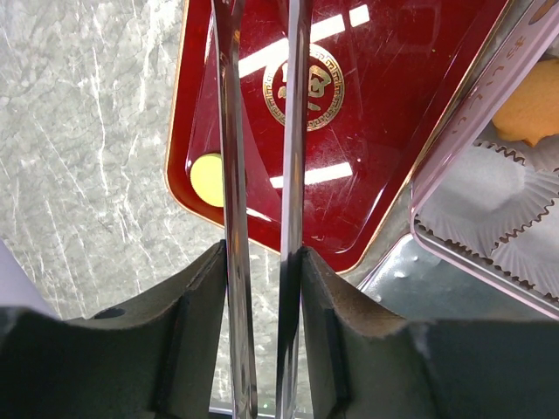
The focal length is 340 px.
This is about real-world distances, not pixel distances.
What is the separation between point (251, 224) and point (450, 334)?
256mm

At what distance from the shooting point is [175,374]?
0.241ft

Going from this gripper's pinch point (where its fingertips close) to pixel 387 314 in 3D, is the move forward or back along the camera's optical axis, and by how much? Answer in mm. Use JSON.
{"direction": "back", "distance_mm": 72}

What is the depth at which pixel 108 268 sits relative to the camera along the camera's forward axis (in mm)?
391

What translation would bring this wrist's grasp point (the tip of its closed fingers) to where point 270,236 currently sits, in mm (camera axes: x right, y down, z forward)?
(-1, 3, 137)

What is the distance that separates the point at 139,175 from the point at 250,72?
146mm

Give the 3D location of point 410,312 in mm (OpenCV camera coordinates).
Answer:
(109, 83, 279)

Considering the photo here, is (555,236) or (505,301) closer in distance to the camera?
(555,236)

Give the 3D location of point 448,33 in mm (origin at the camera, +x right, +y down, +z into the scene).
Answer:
(93, -97, 184)

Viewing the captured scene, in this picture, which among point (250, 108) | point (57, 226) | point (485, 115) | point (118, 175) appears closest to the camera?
point (485, 115)

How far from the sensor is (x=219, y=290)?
124 millimetres

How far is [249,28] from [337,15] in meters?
0.057

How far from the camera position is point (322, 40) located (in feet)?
0.680

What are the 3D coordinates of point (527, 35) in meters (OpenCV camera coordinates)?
(0.110, -0.078, 0.150)

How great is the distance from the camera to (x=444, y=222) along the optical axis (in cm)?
20.4

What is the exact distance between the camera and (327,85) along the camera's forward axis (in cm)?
21.8

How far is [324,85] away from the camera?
21.9cm

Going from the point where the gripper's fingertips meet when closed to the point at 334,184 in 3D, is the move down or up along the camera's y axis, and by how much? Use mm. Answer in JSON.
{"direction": "up", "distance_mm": 37}

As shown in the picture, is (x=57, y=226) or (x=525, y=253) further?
(x=57, y=226)

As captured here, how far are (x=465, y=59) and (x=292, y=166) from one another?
4.94 inches

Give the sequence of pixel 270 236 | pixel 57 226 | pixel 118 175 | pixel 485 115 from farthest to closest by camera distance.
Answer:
pixel 57 226
pixel 118 175
pixel 270 236
pixel 485 115

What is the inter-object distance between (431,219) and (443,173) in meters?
0.046

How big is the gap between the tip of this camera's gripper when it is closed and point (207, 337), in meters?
0.052

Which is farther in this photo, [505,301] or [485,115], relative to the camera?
[505,301]

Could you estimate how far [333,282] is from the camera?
0.101m

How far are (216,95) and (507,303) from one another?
0.261m

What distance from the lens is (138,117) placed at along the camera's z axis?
28.1 cm
